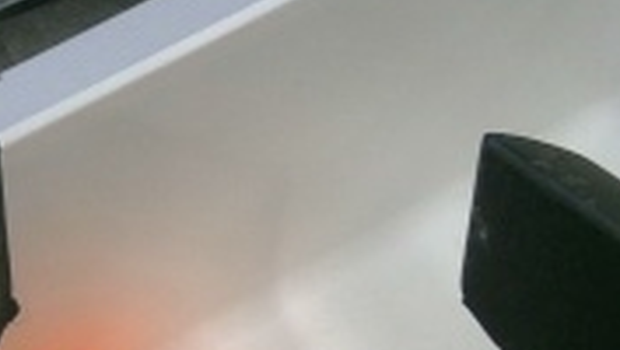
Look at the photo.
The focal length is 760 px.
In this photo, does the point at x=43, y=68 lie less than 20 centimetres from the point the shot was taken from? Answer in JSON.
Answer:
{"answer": false}
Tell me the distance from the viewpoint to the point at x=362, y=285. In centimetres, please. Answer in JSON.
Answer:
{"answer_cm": 20.9}
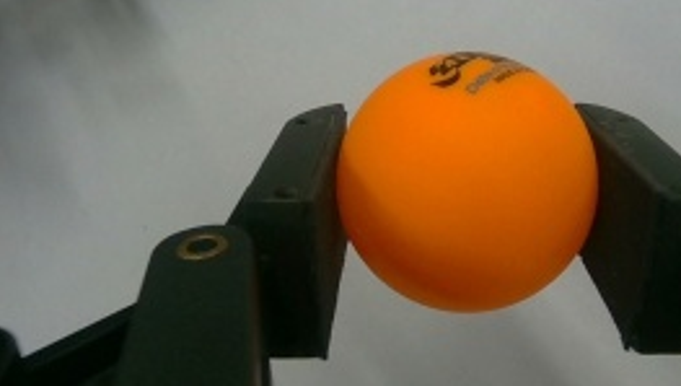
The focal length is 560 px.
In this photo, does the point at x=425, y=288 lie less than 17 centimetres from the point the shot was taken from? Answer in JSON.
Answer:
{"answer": true}
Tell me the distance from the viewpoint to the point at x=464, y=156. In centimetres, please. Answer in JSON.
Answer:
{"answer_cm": 7.9}
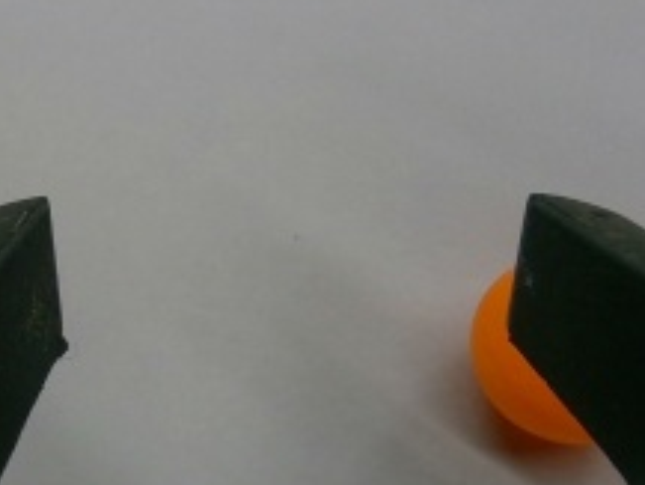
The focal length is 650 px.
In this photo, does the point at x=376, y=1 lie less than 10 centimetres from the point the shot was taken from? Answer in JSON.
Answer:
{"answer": false}
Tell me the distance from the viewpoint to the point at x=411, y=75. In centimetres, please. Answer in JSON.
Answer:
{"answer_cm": 21.0}
